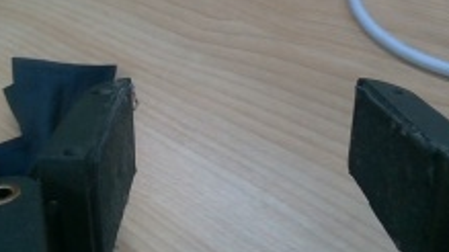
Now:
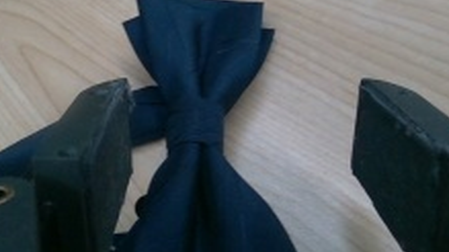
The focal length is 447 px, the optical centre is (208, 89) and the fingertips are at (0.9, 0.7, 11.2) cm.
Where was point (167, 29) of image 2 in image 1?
[32, 93]
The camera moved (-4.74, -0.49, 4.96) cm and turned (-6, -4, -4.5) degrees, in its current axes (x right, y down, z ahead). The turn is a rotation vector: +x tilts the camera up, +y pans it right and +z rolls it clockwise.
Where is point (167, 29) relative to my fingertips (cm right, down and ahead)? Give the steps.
Match in image 1: (32, 93)
Lens distortion: small
With the camera's turn undone = (32, 93) rotated by (6, 4, 4.5) degrees = (68, 34)
Shift in x = 68 − 167 = -99 px
Pixels from centre = 68 − 208 = -140 px
Depth = (focal length × move right − pixels from centre × move ahead) / shift = (447 × (-4.74) − (-140) × 4.96) / (-99) = (-2118.78 − (-694.4)) / (-99) = -1424.38 / (-99) = 14.4 cm
Right of the camera = (x − centre x) × depth / focal length = (167 − 208) × 14.4 / 447 = -1.3 cm
Down from the camera = (y − centre y) × depth / focal length = (29 − 89) × 14.4 / 447 = -1.9 cm
Offset = (right, down, depth) − fingertips = (-1.3, -1.9, 14.4) − (0.9, 0.7, 11.2) = (-2.2, -2.6, 3.2) cm
Between the fingers? no
